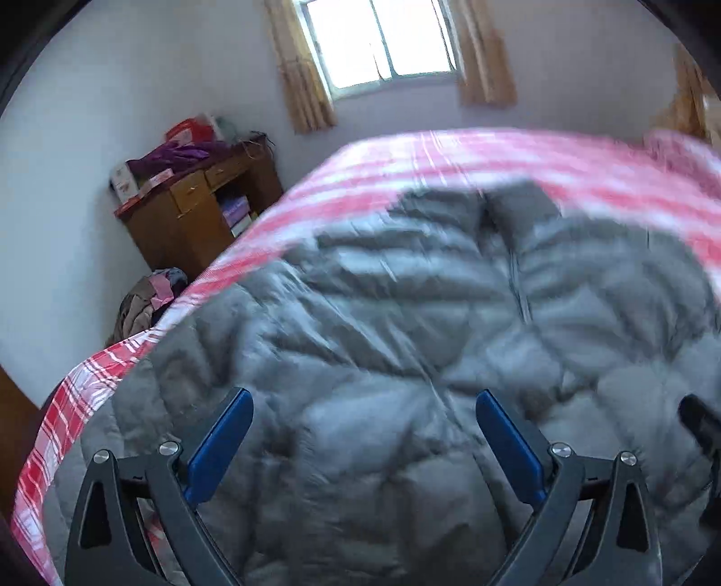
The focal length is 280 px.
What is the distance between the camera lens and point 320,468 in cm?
10.8

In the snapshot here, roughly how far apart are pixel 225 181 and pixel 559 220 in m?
1.773

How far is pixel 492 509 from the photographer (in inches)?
3.40

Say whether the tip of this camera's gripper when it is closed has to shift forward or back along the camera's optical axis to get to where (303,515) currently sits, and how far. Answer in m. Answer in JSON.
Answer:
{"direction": "back", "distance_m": 0.034}

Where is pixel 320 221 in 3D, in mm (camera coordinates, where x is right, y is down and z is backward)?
(-69, -143, -425)

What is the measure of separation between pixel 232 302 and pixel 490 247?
254 mm

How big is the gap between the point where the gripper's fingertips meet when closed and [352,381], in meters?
0.016

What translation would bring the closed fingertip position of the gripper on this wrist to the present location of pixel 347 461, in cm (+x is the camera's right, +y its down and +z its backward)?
(-0.7, 3.2, 2.1)

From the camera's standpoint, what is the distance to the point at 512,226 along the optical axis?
259mm

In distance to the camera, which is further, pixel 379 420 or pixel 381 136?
pixel 381 136

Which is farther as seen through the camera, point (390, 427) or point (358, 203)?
point (358, 203)

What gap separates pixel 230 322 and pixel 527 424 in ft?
0.687

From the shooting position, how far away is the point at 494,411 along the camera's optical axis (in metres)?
0.091

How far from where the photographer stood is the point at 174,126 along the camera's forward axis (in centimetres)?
133.8

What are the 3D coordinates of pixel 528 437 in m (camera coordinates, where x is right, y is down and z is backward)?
(0.053, 0.041, -0.071)

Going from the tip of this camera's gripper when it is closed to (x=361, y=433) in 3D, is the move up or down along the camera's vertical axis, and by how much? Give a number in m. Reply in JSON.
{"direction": "down", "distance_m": 0.022}

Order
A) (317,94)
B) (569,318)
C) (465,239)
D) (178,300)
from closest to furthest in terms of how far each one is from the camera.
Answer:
1. (569,318)
2. (465,239)
3. (178,300)
4. (317,94)

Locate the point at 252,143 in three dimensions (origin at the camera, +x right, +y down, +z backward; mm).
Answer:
(-808, -1212, -1627)

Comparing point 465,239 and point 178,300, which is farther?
point 178,300

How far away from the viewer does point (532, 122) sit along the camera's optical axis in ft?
4.393

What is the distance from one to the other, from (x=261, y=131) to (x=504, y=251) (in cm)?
226.0

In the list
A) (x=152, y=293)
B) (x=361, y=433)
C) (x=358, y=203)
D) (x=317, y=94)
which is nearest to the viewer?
(x=361, y=433)

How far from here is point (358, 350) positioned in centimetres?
16.7

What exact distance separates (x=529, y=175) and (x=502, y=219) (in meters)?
0.291

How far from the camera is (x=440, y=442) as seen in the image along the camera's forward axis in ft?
0.372

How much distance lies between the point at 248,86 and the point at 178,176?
113.5cm

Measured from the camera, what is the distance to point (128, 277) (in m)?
1.252
